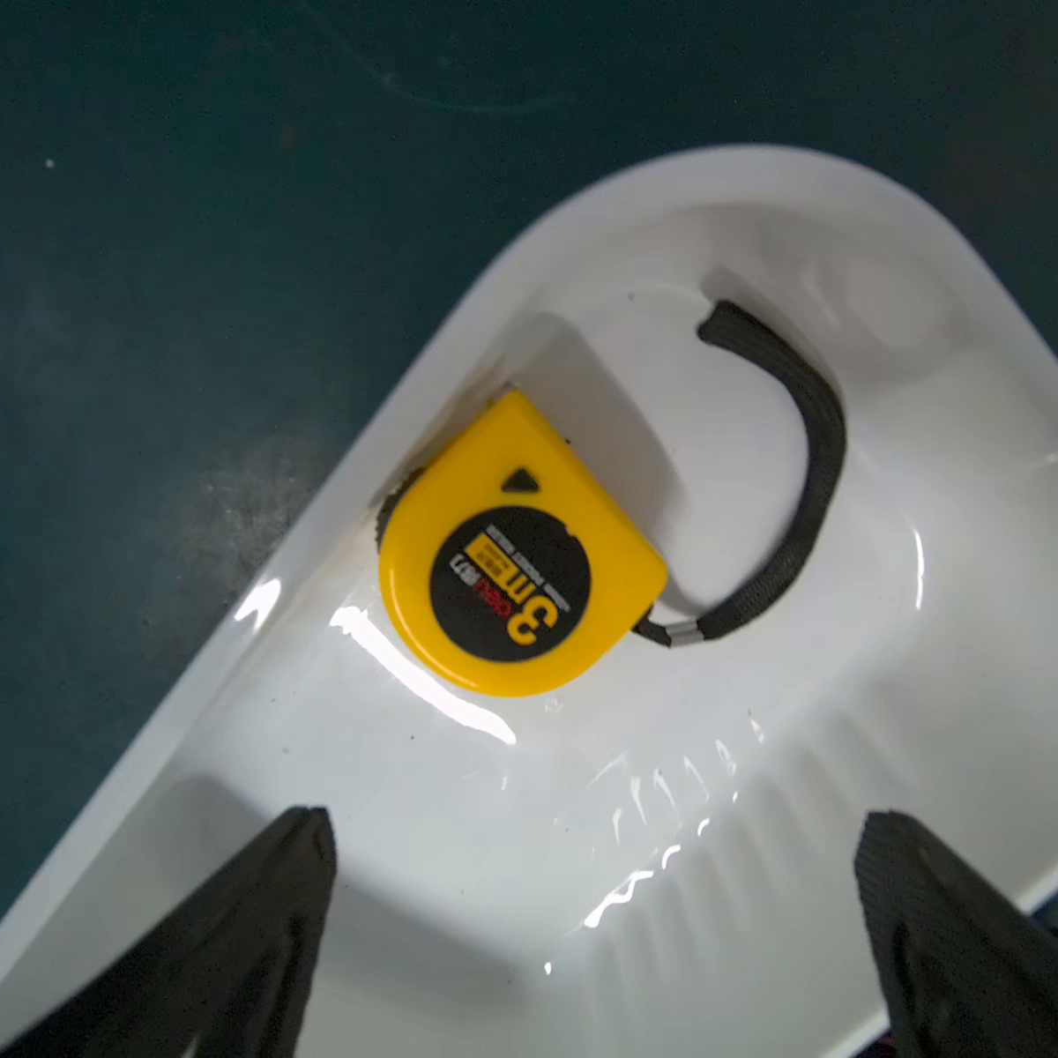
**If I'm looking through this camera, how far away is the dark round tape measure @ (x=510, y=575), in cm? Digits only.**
12.9

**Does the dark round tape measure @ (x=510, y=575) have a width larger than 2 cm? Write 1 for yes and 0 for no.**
1

